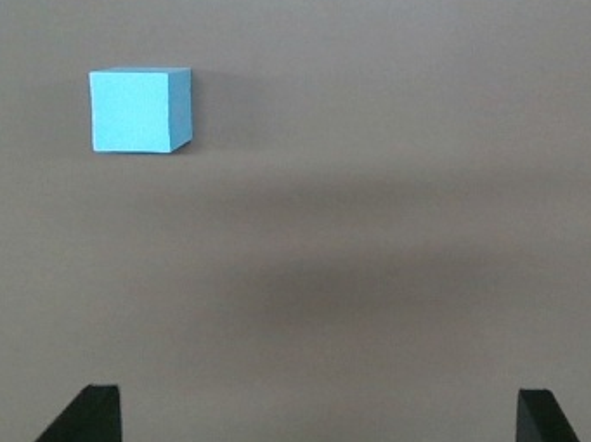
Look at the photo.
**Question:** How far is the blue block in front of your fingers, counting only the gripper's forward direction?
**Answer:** About 341 mm.

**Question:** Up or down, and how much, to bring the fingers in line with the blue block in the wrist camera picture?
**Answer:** Roughly 65 mm up.

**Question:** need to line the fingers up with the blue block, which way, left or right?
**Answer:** Confirmed: left.

